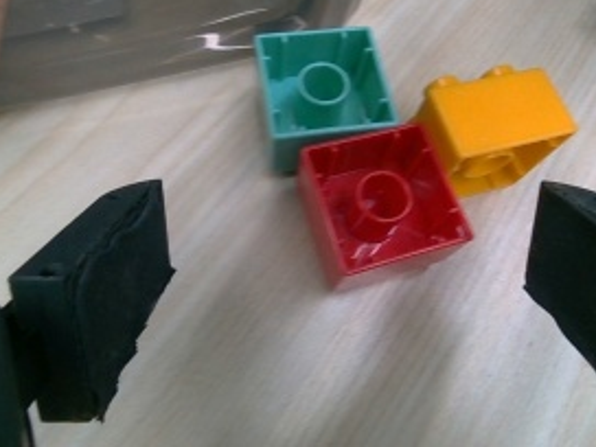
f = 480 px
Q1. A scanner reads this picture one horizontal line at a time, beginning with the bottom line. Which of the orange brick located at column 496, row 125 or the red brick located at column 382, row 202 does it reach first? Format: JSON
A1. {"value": "the red brick"}

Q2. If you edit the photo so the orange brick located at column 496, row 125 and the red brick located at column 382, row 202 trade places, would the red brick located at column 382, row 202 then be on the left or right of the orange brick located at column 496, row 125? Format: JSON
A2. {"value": "right"}

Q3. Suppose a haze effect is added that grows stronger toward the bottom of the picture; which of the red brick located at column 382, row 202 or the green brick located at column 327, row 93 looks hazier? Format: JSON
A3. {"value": "the red brick"}

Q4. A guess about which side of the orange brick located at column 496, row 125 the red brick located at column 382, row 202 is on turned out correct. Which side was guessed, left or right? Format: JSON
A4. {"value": "left"}

